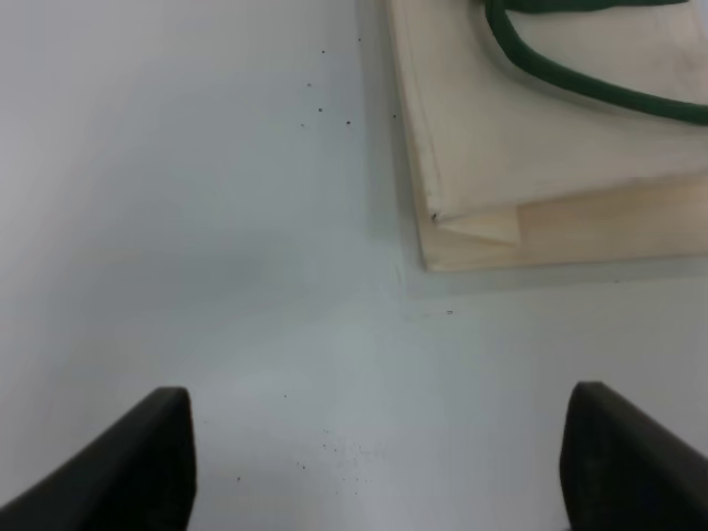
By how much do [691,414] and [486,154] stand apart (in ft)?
0.583

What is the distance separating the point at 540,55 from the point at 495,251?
0.146 metres

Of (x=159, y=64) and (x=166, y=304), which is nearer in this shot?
(x=166, y=304)

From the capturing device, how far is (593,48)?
18.74 inches

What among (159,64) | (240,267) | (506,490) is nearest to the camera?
(506,490)

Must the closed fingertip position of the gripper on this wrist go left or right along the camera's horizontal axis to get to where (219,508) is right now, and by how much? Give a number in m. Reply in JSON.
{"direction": "left", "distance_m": 0.071}

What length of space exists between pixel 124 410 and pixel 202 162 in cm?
17.0

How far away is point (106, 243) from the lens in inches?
15.93

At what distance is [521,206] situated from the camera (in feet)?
1.308

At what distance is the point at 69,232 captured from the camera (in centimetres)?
40.9

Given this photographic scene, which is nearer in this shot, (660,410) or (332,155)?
(660,410)

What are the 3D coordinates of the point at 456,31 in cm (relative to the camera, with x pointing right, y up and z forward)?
(6.7, 16.5, 46.8)

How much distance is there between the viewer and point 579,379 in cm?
35.6

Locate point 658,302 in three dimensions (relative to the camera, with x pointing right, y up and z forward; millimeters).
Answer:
(168, -18, 380)

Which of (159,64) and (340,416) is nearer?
(340,416)

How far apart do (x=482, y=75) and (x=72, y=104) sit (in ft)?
0.917

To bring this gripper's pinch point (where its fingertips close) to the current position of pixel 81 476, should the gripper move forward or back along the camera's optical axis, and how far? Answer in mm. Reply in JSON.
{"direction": "back", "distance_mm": 34}

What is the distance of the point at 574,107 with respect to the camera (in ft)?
1.423

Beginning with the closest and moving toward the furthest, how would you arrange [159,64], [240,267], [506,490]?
[506,490]
[240,267]
[159,64]

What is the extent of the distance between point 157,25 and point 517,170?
0.298m

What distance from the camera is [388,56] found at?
19.23 inches

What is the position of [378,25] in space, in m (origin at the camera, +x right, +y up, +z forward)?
(0.014, 0.183, 0.506)

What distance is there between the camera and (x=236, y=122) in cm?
45.6

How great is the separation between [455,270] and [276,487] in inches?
6.16

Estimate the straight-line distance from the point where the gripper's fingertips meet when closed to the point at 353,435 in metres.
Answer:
0.224

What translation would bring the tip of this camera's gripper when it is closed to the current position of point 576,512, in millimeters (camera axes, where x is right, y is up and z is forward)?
(34, -12, -6)

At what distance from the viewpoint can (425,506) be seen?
32.3 cm
